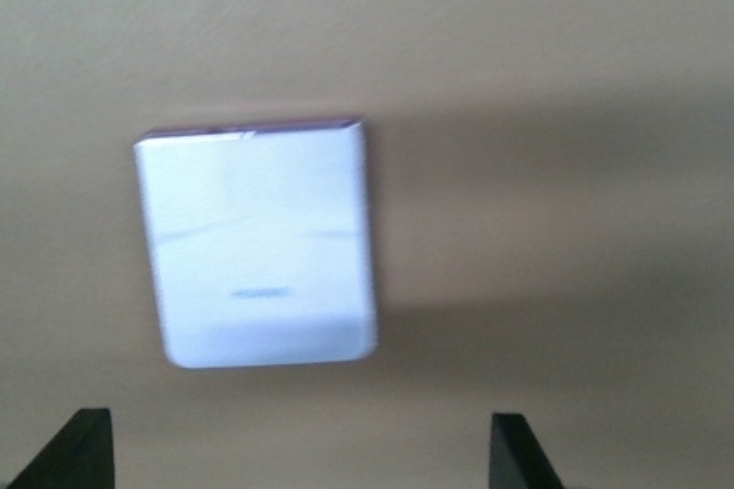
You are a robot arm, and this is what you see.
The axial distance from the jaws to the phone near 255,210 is 2.2 in.
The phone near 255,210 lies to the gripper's left.
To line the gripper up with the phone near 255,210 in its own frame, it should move 0.8 in to the left and 1.9 in up.
